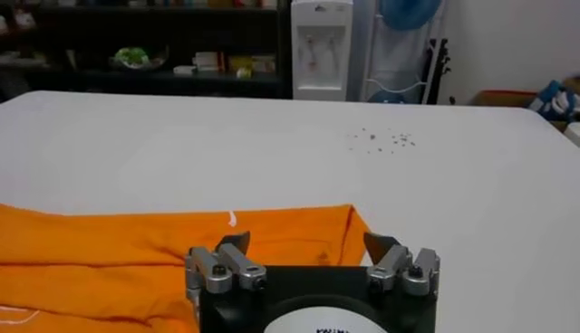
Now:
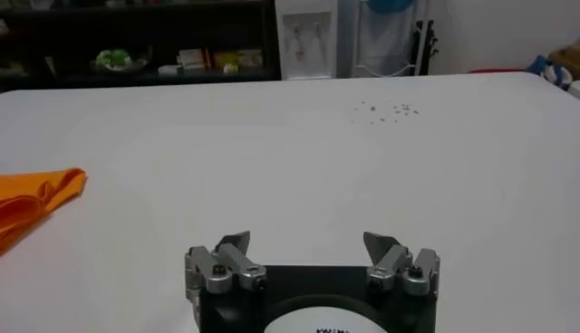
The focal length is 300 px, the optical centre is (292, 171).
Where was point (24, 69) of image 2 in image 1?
[47, 60]
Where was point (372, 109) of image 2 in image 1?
[372, 137]
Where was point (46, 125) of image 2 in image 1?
[66, 129]
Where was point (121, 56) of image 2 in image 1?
[139, 55]
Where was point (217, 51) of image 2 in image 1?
[232, 55]
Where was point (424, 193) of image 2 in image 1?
[410, 228]
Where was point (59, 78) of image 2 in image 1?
[78, 71]
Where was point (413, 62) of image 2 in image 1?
[424, 80]
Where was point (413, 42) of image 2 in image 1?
[426, 59]
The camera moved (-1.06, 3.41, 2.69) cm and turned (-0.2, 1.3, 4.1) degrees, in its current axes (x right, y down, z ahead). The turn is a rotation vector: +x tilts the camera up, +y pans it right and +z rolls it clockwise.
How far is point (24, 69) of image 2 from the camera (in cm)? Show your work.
Same point in image 1: (47, 60)
Lens distortion: small
With the camera's turn undone = (47, 60) rotated by (0.2, -1.3, -4.1) degrees = (28, 75)
Shift in y = 75 - 69 = 6 px, too small to triangulate
Depth by eye ≈ 206.9 cm
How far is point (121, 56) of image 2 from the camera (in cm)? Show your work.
Same point in image 1: (139, 55)
Lens distortion: small
With the camera's turn undone = (139, 55) rotated by (0.2, -1.3, -4.1) degrees = (122, 64)
Shift in y = 64 - 56 = 8 px, too small to triangulate
Depth by eye ≈ 176.5 cm
